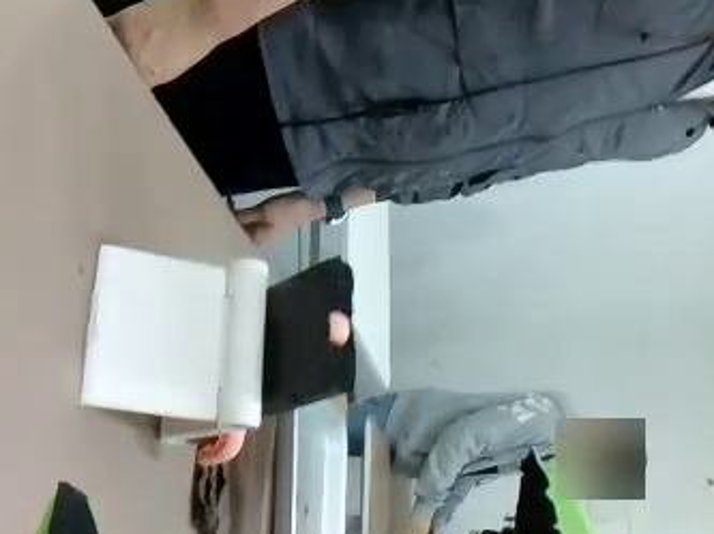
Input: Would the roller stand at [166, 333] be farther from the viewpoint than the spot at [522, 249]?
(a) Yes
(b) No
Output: (b)
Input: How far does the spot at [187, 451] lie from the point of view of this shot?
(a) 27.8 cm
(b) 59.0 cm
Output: (b)
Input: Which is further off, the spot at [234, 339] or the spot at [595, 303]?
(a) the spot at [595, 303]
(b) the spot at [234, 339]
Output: (a)
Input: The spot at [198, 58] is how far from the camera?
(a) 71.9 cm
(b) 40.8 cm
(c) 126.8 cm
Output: (a)
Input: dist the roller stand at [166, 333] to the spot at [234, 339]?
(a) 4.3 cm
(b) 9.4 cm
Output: (a)
